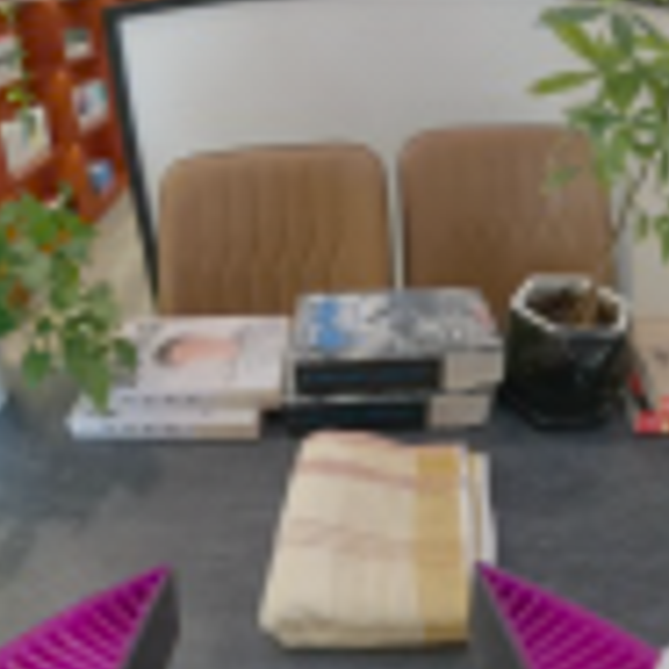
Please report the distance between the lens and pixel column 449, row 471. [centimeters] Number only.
53.6

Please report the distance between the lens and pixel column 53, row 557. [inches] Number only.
19.7

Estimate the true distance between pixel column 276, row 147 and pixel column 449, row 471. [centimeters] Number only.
73.3

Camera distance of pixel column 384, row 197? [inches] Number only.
41.7

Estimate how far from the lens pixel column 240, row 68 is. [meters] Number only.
1.480

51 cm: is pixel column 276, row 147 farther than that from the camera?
yes

